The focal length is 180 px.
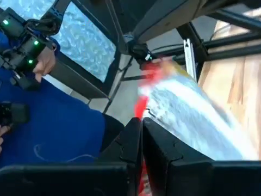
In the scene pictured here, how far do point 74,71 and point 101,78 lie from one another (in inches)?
16.05

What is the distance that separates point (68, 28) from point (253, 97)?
7.420 ft

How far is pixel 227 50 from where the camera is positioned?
0.52m

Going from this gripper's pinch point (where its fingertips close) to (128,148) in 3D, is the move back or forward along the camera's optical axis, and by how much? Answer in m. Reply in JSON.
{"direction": "back", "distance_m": 0.041}

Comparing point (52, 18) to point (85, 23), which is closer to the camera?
point (52, 18)

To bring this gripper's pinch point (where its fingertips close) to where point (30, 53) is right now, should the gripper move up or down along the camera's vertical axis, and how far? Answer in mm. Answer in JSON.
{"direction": "up", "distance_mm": 130}

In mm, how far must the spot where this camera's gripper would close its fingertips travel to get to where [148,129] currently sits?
19

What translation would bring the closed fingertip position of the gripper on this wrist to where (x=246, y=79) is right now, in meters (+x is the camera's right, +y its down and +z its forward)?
(0.287, -0.066, 0.341)

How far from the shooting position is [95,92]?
246.6 centimetres

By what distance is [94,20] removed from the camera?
263.3cm

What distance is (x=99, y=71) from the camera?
7.952 feet

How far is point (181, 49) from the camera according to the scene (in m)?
0.65

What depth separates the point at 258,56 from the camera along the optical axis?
0.46m

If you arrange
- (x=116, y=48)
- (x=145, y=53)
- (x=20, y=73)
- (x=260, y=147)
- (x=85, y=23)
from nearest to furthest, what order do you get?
(x=260, y=147) < (x=20, y=73) < (x=145, y=53) < (x=85, y=23) < (x=116, y=48)

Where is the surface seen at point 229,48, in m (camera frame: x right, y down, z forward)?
(0.294, -0.146, 0.522)

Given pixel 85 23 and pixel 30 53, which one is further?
pixel 85 23

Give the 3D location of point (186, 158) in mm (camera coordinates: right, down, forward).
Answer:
(20, 21, 62)

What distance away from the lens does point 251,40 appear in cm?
49.0

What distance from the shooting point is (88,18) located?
8.359 feet

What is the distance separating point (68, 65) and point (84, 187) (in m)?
2.20

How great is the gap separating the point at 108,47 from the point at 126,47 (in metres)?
2.14

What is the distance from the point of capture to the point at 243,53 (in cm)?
48.7

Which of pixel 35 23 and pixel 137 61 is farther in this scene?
pixel 137 61

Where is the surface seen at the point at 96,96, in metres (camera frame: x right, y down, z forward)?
(-0.495, -0.021, 2.573)

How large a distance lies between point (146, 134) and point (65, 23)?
2.45 m

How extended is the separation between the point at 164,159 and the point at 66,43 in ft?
7.58

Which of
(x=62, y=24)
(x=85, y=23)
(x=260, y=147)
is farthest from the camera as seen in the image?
(x=85, y=23)
